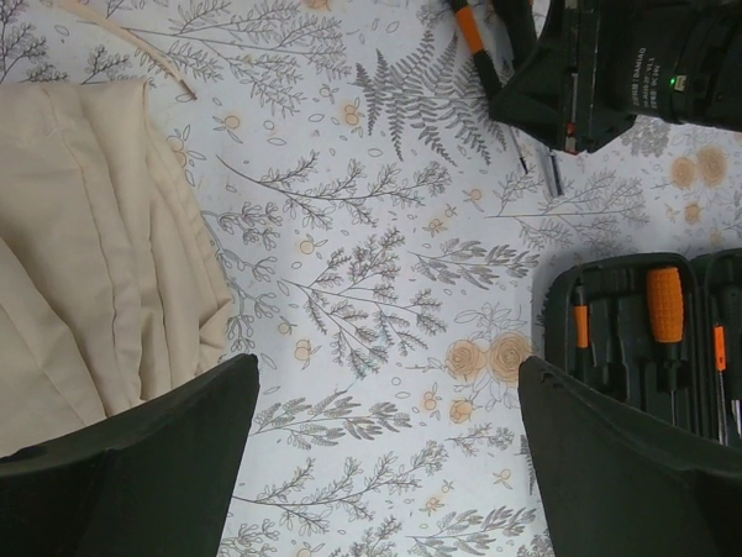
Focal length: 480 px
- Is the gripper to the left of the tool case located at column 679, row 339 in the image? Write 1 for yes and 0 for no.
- 1
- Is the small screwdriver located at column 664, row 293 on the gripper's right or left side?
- Looks like right.
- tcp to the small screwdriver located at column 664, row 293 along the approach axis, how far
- Estimated 17.3cm.
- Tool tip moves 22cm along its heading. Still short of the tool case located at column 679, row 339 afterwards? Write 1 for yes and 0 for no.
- 0
